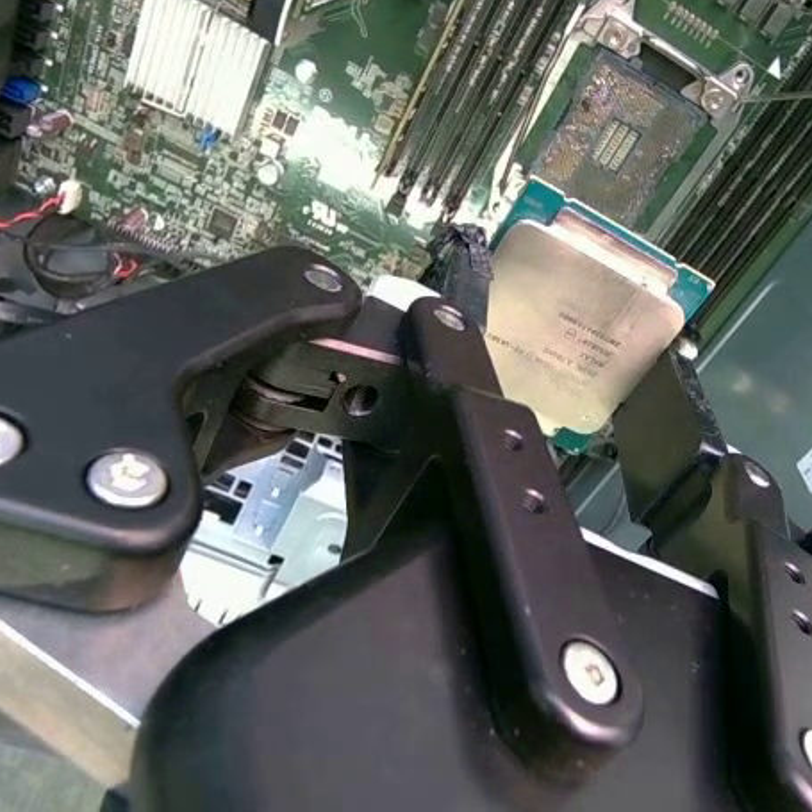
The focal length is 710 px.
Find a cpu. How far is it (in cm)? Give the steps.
Location: (584, 331)
Edge pixels: (493, 272), (648, 368)
Size in the image = sqrt((648 - 493)^2 + (368 - 272)^2) = 182 px
Physical size: about 4.1 cm
Depth = focal length * physical size / size in the image = 710 * 4.1 / 182 = 16.0 cm
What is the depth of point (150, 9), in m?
0.258
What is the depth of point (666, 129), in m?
0.285
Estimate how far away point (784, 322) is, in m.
0.295
